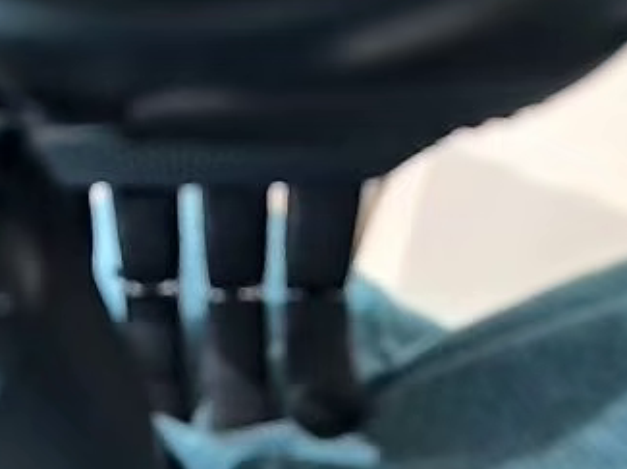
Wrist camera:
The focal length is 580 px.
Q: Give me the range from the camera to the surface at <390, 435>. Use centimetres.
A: about 11.9 cm
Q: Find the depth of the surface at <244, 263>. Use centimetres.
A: about 12.5 cm
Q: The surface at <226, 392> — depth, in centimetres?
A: about 12.3 cm
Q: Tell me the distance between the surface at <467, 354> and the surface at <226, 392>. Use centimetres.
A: about 5.2 cm
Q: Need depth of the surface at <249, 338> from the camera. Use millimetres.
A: about 128 mm
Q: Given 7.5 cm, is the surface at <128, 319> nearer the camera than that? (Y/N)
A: N
